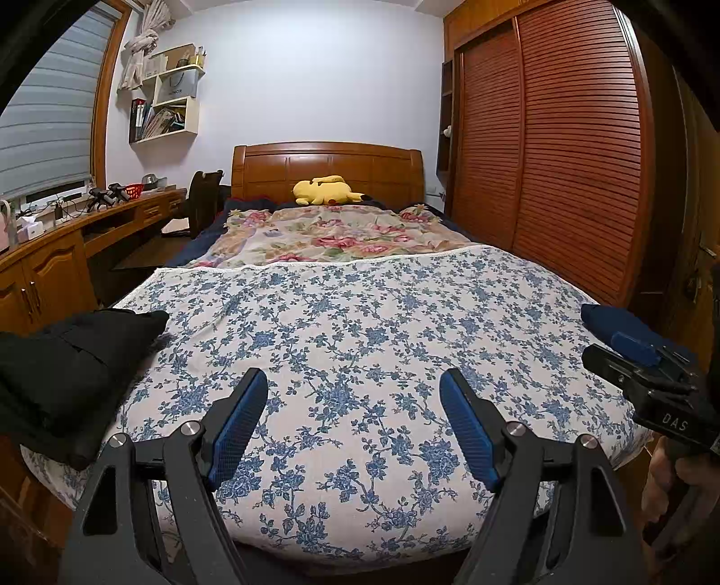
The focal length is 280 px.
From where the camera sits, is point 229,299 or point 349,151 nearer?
point 229,299

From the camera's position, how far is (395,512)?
0.218m

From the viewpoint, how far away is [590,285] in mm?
715

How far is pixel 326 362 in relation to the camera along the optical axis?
1.502ft

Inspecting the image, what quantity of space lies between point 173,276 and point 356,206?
1.236 meters

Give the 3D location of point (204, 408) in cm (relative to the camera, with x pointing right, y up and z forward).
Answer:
(-20.8, -14.8, 32.9)

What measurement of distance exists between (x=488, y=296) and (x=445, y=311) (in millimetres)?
173

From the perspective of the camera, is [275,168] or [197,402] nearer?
[197,402]

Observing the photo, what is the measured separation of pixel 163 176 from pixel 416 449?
7.911 feet

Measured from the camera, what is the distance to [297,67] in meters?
1.498

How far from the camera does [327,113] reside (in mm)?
1721

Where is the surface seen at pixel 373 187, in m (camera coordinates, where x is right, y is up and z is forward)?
(0.148, 0.843, 1.908)

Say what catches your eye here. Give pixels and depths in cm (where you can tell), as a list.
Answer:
- blue floral sheet (360, 315): 61.3 cm
- pink floral blanket (333, 234): 128.5 cm
- yellow plush toy (326, 189): 171.4 cm
- black garment (68, 360)
- headboard (329, 167): 182.3 cm
- wooden wardrobe (563, 158): 74.5 cm

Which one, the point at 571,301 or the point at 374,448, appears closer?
the point at 374,448

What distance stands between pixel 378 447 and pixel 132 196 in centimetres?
191.6

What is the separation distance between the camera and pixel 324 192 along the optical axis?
1.705 meters

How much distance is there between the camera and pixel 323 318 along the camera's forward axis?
589 millimetres

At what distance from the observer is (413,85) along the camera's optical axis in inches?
65.84
